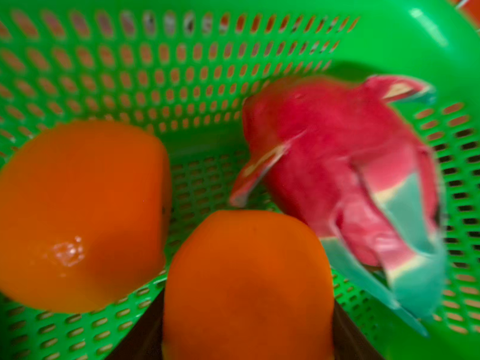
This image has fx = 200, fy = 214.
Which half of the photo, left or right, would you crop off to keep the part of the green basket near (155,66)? Right
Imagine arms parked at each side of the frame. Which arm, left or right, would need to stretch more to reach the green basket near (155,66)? Right
